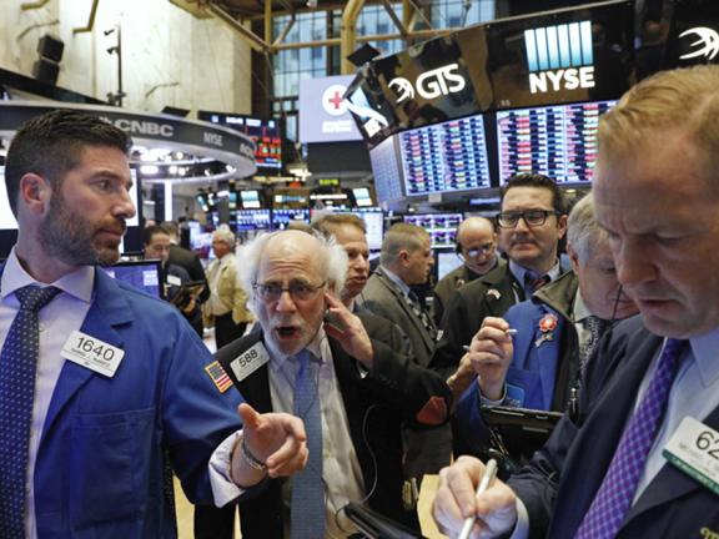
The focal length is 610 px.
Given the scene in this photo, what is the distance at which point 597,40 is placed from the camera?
5.09 m

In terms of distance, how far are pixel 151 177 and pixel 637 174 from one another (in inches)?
591

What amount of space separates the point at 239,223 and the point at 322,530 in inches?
440

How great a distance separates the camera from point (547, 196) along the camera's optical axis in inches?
107

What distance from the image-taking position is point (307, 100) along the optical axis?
1314 centimetres

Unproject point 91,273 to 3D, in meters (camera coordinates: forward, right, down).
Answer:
(1.61, -0.71, 0.01)

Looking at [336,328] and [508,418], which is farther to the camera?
[336,328]

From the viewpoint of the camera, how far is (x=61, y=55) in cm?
1299

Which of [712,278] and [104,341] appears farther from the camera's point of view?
[104,341]

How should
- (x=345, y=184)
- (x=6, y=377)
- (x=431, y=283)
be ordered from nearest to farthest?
(x=6, y=377), (x=431, y=283), (x=345, y=184)

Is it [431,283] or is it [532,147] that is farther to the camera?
[431,283]

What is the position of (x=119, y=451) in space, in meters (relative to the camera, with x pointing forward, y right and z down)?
(1.41, -0.56, 0.42)

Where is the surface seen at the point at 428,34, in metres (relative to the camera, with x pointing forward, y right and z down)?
(13.92, 1.57, -5.34)

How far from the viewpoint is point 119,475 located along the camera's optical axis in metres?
1.41

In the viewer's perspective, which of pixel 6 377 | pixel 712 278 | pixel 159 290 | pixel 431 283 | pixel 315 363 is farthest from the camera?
pixel 431 283

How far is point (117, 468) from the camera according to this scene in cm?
141

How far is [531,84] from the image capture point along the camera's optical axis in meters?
5.55

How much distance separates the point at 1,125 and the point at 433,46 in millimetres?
5436

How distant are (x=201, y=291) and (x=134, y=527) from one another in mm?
4603

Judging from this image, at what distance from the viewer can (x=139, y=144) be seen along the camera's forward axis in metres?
9.52

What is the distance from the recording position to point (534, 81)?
5.52 m

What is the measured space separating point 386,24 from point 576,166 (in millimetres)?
17055

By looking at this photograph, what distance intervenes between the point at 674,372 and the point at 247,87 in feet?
73.9
